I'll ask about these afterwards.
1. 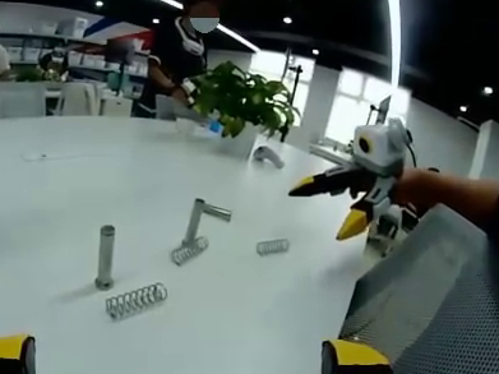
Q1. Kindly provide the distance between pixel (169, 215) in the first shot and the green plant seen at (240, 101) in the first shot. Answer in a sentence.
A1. It's about 60.9 centimeters.

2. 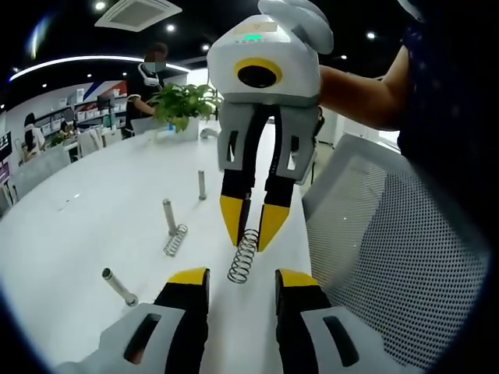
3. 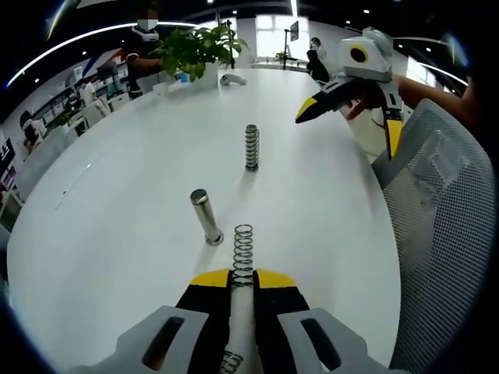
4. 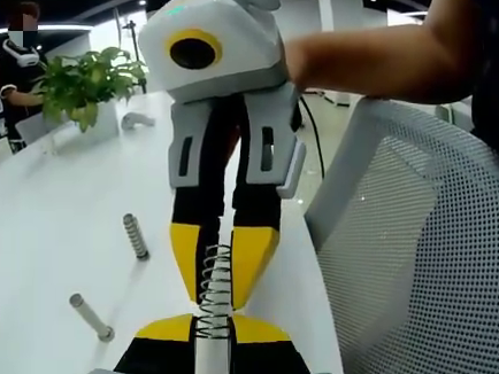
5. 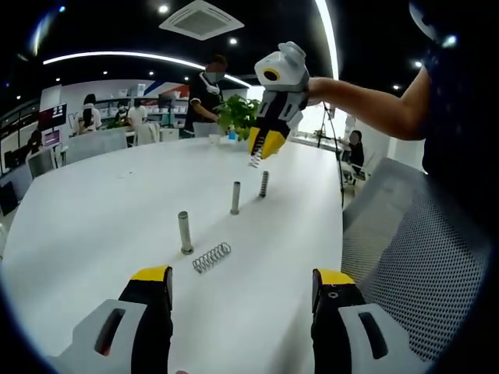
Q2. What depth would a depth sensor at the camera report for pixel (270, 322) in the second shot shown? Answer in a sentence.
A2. The depth is 12.6 centimeters.

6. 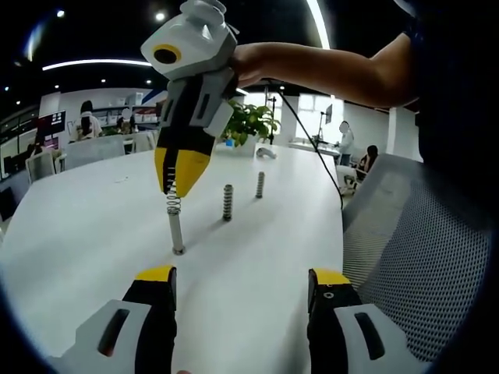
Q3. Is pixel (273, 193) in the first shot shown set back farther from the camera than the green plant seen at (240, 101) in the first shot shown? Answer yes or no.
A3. No.

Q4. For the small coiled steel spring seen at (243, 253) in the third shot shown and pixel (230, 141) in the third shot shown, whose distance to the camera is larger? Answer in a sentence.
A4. It would be pixel (230, 141) in the third shot shown.

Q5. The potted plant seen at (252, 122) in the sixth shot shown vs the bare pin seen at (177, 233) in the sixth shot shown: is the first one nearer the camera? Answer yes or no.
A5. No.

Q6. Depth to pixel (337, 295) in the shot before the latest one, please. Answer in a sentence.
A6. Pixel (337, 295) in the shot before the latest one sits about 6.8 centimeters away.

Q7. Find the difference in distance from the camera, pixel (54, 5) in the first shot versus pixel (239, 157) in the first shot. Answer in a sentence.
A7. Pixel (54, 5) in the first shot is farther by 203.8 centimeters.

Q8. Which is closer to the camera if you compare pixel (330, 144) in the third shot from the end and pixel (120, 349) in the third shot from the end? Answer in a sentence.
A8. Pixel (120, 349) in the third shot from the end is the nearer one.

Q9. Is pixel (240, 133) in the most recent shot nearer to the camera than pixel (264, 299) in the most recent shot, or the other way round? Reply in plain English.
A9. Pixel (264, 299) in the most recent shot, by the look of it.

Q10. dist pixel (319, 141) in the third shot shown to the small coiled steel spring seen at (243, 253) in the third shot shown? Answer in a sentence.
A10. I'd say 22.6 centimeters.

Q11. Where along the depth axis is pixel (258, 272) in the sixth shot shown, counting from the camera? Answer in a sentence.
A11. I'd estimate 17.0 centimeters.

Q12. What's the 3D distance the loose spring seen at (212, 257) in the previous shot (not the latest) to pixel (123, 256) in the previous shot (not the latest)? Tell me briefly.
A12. approx 12.3 centimeters

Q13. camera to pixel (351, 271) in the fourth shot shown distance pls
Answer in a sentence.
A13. It's 23.5 centimeters away.

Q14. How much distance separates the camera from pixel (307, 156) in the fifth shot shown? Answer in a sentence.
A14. Its depth is about 104.3 centimeters.

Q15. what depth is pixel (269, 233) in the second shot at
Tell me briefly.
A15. Around 13.2 centimeters.

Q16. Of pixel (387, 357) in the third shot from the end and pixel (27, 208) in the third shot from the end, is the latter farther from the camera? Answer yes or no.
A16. Yes.

